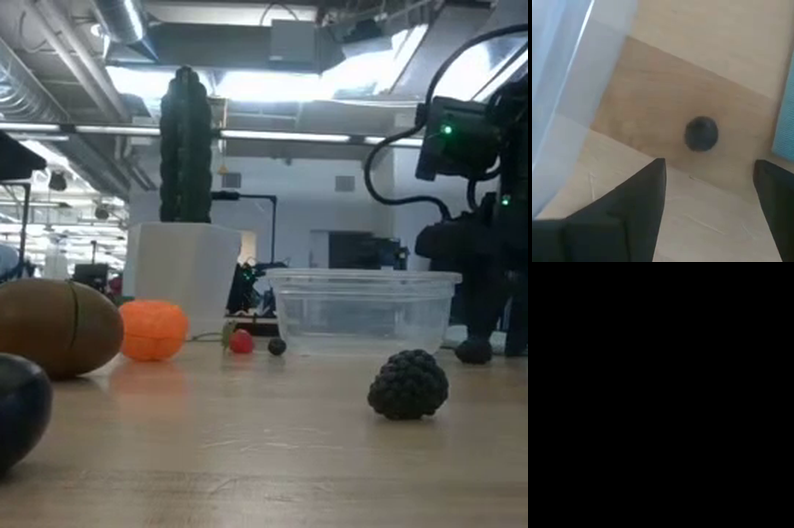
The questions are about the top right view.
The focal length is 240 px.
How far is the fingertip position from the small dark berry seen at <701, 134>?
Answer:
My estimate: 0.8 in.
